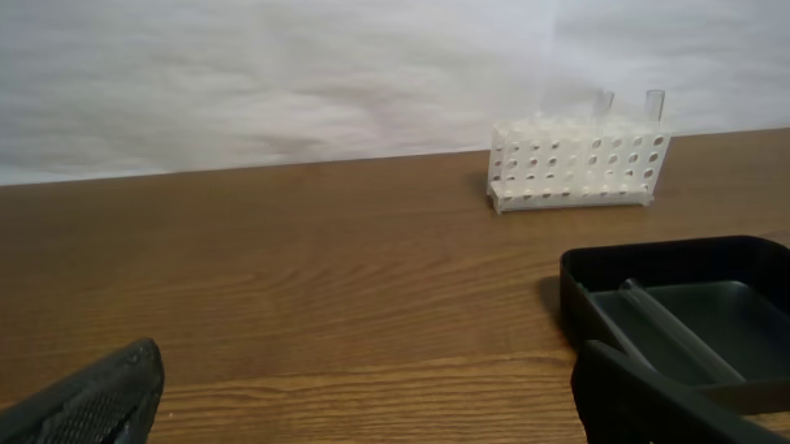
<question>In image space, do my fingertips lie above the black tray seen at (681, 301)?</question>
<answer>no</answer>
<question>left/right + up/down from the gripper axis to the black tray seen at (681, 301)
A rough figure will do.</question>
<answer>right 26 centimetres / down 15 centimetres</answer>
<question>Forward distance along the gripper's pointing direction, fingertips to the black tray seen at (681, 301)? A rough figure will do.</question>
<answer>about 21 centimetres</answer>
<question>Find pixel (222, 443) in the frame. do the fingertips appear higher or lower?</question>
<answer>higher</answer>
